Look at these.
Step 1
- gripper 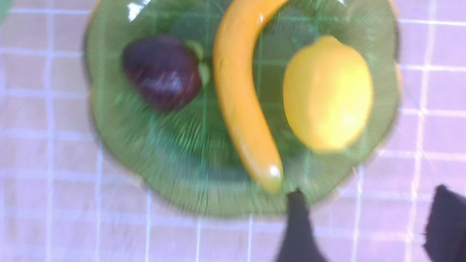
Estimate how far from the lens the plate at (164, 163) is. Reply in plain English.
Its depth is about 31.8 cm.
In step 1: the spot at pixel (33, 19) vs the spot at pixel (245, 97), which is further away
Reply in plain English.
The spot at pixel (33, 19) is deeper.
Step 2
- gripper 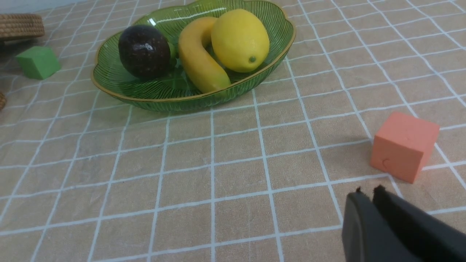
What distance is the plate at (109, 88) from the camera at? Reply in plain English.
It's 38.6 cm away.
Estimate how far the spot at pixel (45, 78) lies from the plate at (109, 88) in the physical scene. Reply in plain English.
I get 16.1 cm.
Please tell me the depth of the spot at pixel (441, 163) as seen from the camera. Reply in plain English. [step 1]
The depth is 30.4 cm.
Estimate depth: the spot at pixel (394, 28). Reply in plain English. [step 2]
The spot at pixel (394, 28) sits about 42.6 cm away.
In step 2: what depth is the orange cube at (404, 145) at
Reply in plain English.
Depth: 23.9 cm.
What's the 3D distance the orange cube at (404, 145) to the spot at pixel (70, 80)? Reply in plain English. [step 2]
I get 43.3 cm.
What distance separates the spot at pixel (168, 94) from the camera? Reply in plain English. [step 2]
I'd say 39.6 cm.
